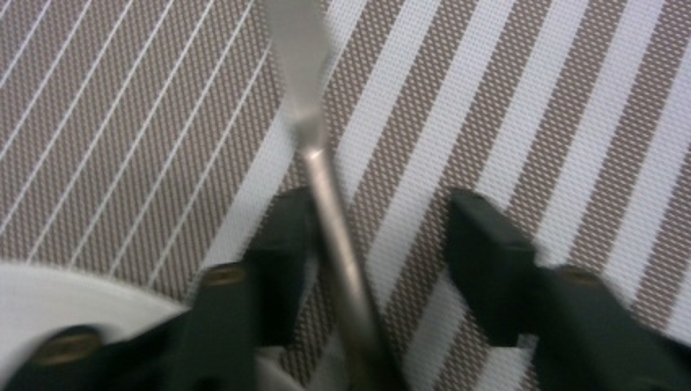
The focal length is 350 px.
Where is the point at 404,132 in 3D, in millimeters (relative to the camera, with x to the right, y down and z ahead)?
(20, -20, 114)

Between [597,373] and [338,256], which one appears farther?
[338,256]

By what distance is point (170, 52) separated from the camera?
11.7 centimetres

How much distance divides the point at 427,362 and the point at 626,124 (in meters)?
0.099

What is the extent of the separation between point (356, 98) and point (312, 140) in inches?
0.79

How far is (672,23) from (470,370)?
0.131m

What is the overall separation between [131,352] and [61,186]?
8.0 centimetres

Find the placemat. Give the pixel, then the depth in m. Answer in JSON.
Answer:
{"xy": [528, 105], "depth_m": 0.114}

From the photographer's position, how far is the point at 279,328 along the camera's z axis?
7.2 cm

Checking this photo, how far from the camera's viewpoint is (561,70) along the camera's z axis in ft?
0.379

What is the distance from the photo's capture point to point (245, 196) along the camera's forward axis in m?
0.112

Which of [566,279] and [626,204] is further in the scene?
[626,204]

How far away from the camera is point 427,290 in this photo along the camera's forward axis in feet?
0.354

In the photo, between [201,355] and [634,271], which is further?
[634,271]

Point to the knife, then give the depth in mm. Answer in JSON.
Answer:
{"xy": [315, 123], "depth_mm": 114}

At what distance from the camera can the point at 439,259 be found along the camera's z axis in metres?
0.109

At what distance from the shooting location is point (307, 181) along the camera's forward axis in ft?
0.356

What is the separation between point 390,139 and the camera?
0.113 meters

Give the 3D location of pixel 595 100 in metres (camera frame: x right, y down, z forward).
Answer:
(0.082, -0.031, 0.115)
